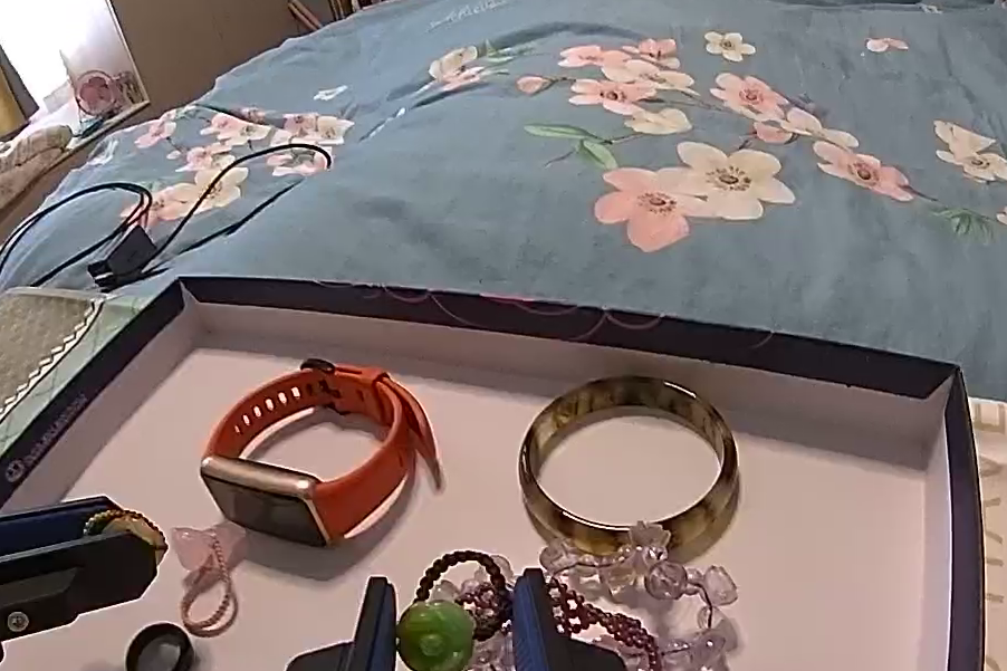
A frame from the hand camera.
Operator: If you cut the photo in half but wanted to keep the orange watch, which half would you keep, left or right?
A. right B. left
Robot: B
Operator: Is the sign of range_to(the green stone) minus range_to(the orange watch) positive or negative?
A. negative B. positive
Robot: A
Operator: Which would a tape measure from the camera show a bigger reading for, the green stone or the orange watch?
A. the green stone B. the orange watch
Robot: B
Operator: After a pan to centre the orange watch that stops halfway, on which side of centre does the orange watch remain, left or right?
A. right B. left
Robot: B
